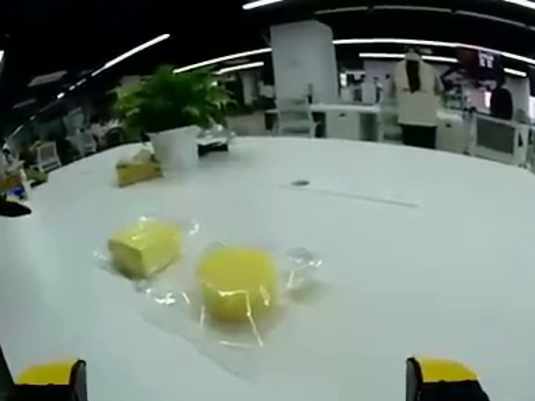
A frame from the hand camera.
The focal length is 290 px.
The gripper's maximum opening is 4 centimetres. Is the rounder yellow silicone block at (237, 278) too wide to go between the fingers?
yes
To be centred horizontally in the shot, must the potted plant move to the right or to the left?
right
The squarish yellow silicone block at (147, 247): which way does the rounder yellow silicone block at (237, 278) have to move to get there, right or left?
left
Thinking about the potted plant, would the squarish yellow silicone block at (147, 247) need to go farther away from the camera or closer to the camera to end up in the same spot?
farther
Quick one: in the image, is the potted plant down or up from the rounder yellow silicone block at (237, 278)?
up
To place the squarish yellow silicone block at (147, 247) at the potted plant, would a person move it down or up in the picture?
up
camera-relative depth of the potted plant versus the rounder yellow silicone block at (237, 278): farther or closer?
farther
